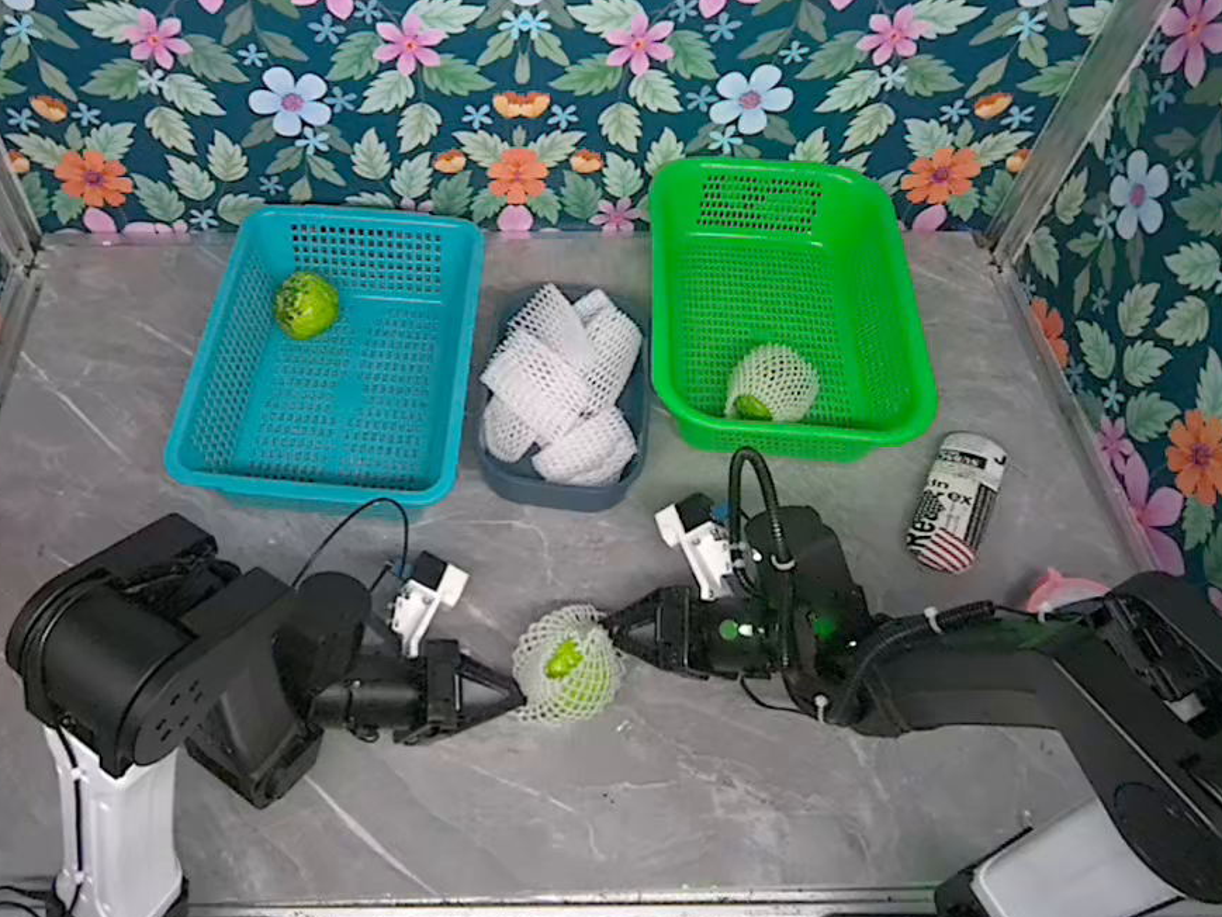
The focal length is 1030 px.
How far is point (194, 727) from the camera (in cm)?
53.9
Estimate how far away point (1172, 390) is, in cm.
100.3
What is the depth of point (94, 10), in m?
1.023
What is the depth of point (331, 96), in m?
1.113
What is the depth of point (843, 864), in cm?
80.6
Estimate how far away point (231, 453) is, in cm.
101.9
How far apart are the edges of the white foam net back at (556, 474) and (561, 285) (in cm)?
19.7
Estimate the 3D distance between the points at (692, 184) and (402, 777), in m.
0.696
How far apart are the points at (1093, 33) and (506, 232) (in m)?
0.653
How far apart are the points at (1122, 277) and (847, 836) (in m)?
0.639
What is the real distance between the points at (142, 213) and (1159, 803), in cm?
109.7
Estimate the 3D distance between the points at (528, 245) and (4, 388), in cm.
60.7
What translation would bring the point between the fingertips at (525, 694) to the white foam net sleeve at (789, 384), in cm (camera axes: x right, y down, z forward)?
26.5, -25.0, 14.3
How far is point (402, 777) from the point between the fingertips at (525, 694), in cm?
12.0
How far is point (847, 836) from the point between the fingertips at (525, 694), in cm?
27.4
